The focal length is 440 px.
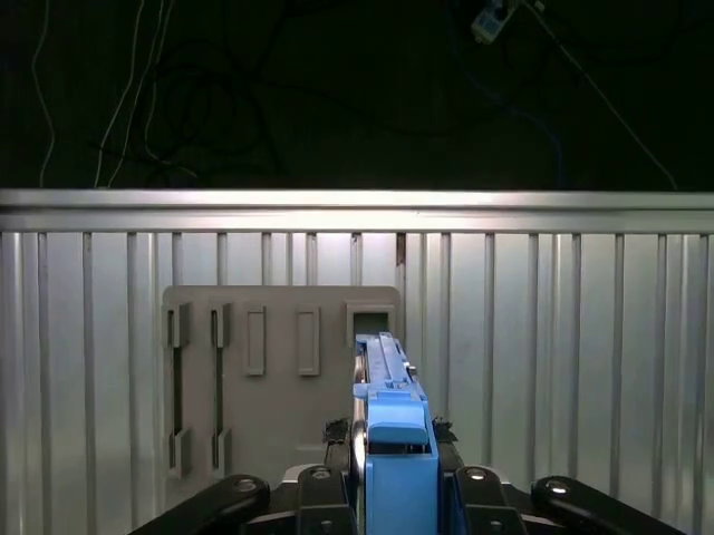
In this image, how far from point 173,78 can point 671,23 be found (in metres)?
1.363

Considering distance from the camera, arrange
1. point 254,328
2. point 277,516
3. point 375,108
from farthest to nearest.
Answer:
point 375,108 > point 254,328 > point 277,516

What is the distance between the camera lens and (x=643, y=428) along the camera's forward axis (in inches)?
15.73

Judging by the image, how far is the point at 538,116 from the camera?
1.187 meters

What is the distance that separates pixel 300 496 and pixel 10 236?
416 mm

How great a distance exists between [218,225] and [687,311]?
0.431 meters

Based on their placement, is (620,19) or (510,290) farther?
(620,19)

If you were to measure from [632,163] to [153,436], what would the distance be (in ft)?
4.290

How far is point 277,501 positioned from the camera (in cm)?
10.5

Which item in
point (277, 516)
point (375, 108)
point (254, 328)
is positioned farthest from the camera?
point (375, 108)

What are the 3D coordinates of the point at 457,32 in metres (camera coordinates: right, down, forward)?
(0.272, -0.645, 1.175)

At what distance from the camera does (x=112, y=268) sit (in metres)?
0.388

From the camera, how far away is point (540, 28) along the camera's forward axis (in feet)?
3.871

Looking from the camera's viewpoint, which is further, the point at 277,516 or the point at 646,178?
the point at 646,178

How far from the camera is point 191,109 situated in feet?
3.913

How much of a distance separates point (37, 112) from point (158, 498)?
126.1 cm

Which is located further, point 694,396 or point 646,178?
point 646,178

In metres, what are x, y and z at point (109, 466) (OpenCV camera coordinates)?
(-0.222, 0.175, 0.393)

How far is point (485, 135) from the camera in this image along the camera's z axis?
46.63 inches

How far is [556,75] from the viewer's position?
118.5 centimetres

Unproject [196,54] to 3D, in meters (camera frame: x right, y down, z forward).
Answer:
(-0.434, -0.595, 1.188)

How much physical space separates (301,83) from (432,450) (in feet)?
3.950

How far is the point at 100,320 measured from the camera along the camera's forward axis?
38.8 cm
